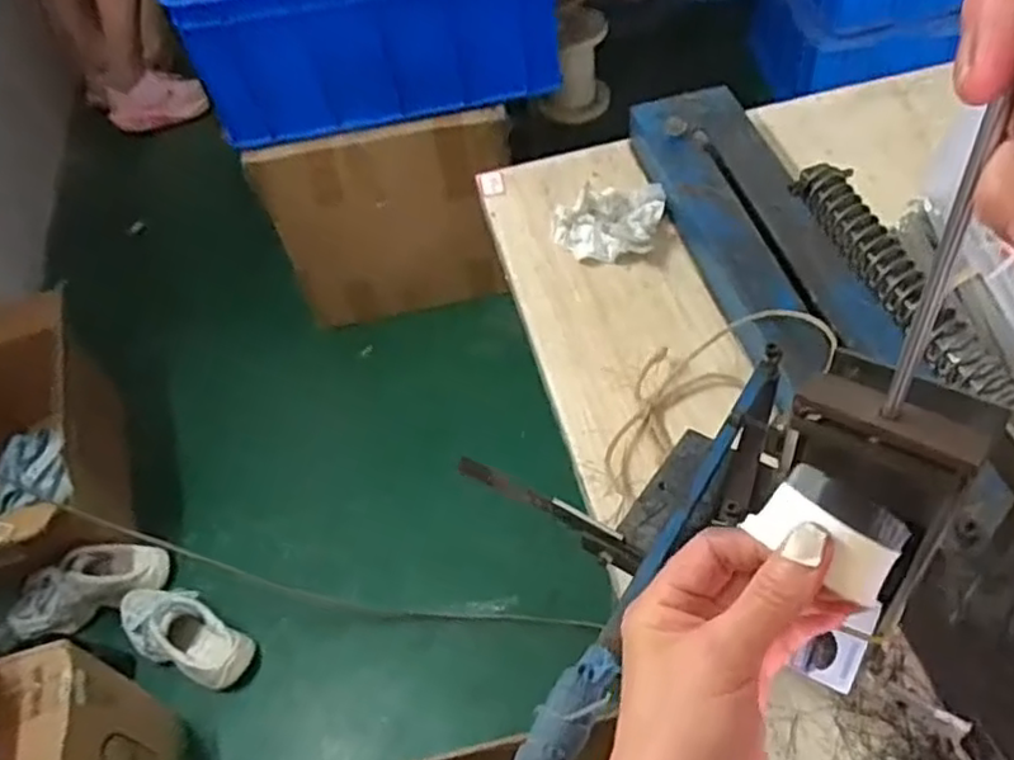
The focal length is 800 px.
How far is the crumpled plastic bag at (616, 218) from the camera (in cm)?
71.8
